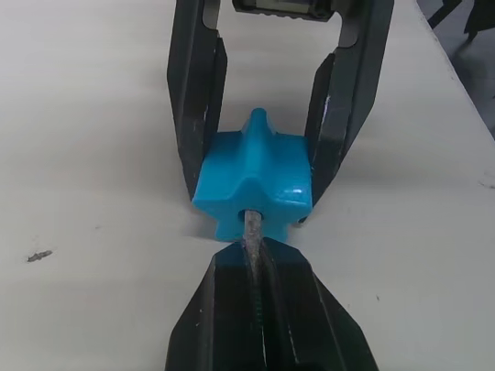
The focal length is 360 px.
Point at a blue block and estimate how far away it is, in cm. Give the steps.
Position in the image: (256, 179)
Endpoints: (199, 174), (312, 174)
Size in the image = 312 - 199 = 113 px
Real size ≈ 3.4 cm
Depth = focal length * real size / size in the image = 360 * 3.4 / 113 = 10.8 cm
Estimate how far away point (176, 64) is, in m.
0.109
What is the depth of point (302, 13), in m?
0.131
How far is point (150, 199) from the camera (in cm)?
13.3
